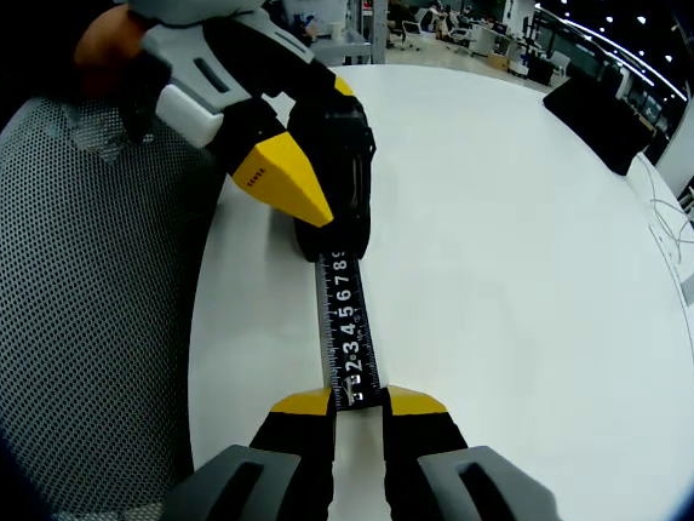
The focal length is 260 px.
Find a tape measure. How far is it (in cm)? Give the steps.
Location: (345, 331)
Endpoints: (321, 334), (369, 326)
Size in the image = √((369 − 321)² + (334 − 326)²) = 49 px
Actual size ≈ 2.6 cm
Distance from the camera = focal length × actual size / size in the image = 260 × 2.6 / 49 = 13.8 cm
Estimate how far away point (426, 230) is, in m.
0.174
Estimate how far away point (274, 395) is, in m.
0.123
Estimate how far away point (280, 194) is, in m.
0.094
